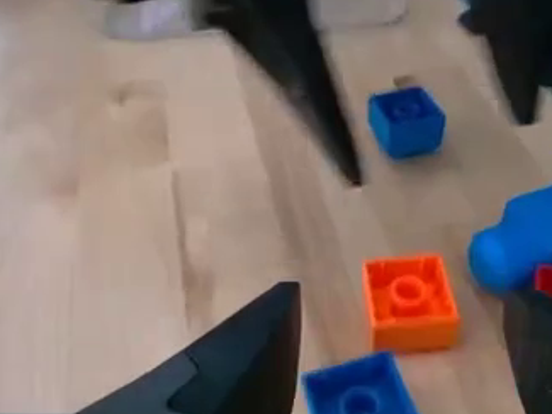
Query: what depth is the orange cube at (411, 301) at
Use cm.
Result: 21 cm.
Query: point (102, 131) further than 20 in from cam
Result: Nope.
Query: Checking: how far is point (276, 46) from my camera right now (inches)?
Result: 6 in.
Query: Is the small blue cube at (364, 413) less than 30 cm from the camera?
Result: Yep.
